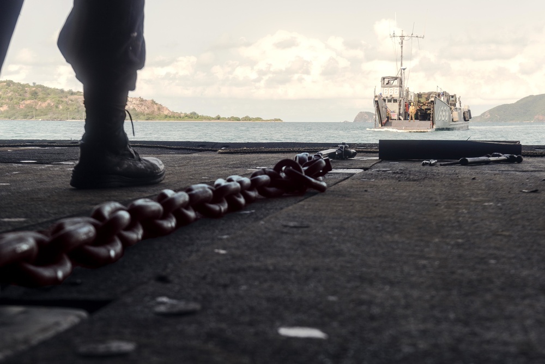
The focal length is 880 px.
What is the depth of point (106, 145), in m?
2.57
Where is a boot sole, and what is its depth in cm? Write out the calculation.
Position in the image: (111, 180)
Edge pixels: (70, 182), (163, 178)
Size in pixels = sqrt((163 - 70)^2 + (182 - 178)^2) = 93 px
Physical size ≈ 27.2 cm
Distance from the camera = focal length * physical size / size in pixels = 880 * 27.2 / 93 = 257.4 cm
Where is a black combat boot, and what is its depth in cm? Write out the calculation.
Position in the image: (110, 148)
Edge pixels: (86, 89), (124, 186)
Size in pixels = sqrt((124 - 86)^2 + (186 - 89)^2) = 104 px
Physical size ≈ 30.3 cm
Distance from the camera = focal length * physical size / size in pixels = 880 * 30.3 / 104 = 256.4 cm
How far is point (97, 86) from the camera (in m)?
2.56
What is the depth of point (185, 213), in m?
1.88
